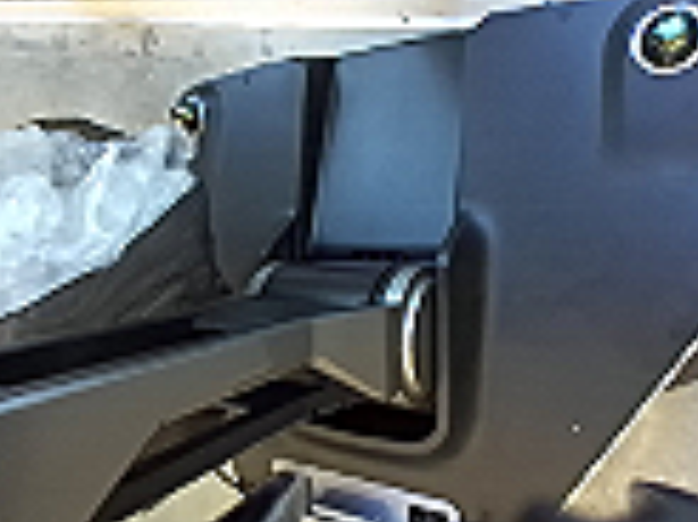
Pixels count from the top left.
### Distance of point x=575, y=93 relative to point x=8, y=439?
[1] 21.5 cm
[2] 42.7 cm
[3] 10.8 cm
[2]

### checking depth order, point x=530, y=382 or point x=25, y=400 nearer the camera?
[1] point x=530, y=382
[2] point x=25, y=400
[2]

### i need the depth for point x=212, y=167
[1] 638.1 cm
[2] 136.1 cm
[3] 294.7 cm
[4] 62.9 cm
[4]

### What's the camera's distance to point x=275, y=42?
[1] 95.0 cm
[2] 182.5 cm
[1]

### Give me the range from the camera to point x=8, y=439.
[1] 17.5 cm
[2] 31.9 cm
[1]

